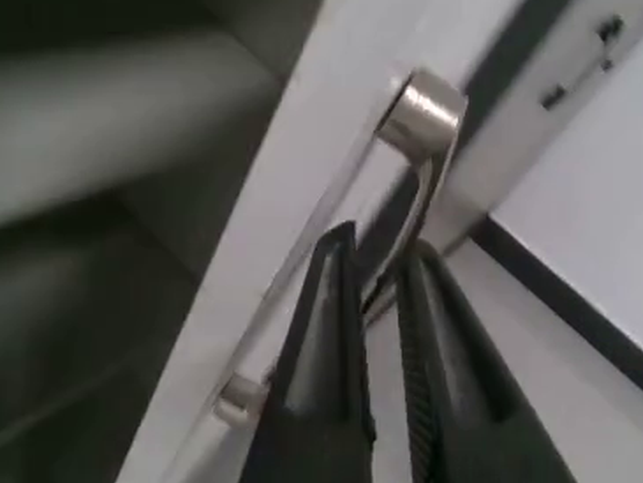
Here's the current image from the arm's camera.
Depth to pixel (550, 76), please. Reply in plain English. The distance from the camera to pixel (550, 76) is 23 in.
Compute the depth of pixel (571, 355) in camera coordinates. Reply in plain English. Pixel (571, 355) has a depth from the camera of 40 in.
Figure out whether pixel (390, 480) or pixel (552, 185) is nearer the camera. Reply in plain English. In the comparison between pixel (552, 185) and pixel (390, 480), the closer to the camera is pixel (390, 480).
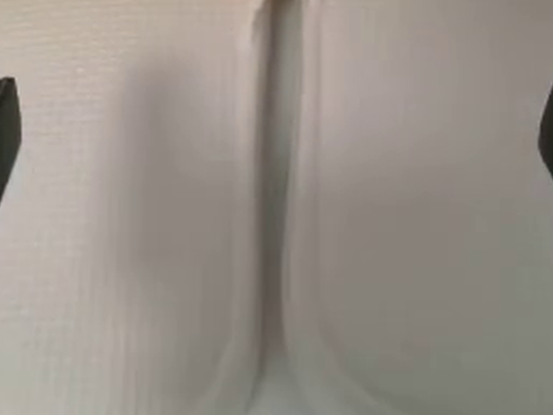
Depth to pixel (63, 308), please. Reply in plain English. The distance from the camera to pixel (63, 308) is 9 in.
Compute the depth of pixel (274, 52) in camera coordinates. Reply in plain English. Pixel (274, 52) has a depth from the camera of 10 in.
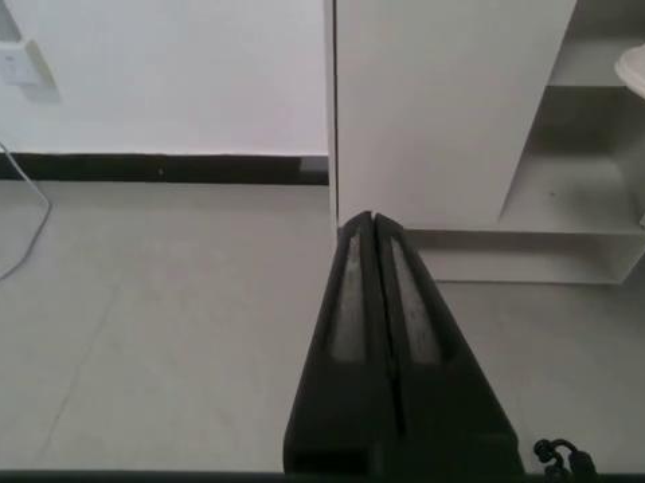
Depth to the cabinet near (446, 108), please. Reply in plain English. The distance from the camera to the cabinet near (446, 108) is 22 in.
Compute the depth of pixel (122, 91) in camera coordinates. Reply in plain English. Pixel (122, 91) has a depth from the camera of 35 in.
